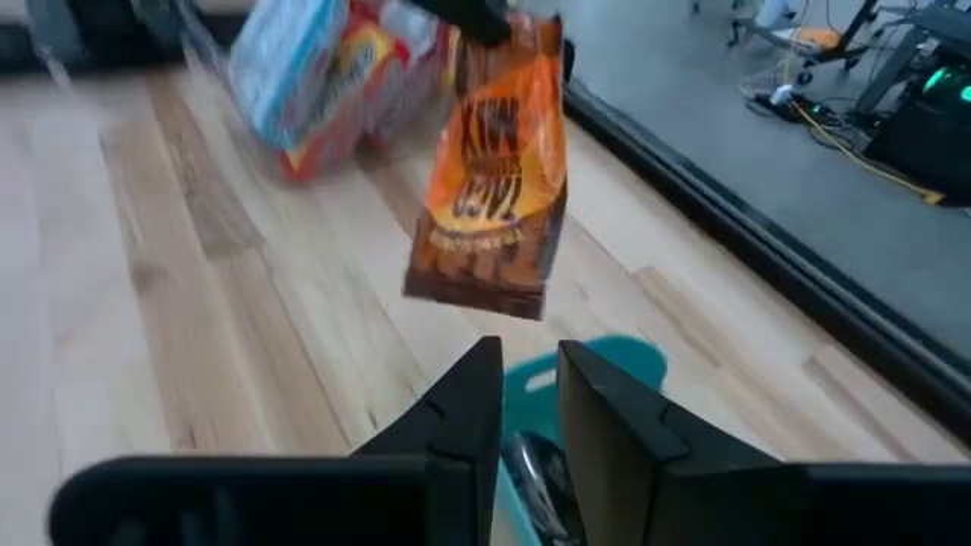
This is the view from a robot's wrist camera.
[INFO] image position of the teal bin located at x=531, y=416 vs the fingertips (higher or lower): lower
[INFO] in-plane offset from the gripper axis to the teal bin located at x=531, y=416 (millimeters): right 14 / down 105
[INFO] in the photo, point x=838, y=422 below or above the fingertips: below
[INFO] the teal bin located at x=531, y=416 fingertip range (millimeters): 161
